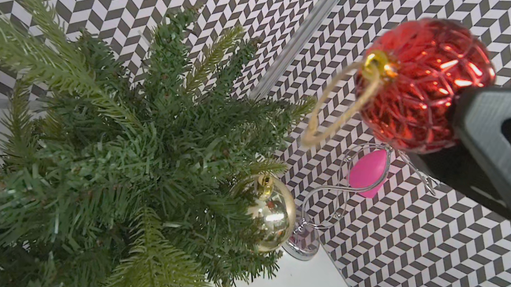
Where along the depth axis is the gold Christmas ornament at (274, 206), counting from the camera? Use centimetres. about 22.5 centimetres
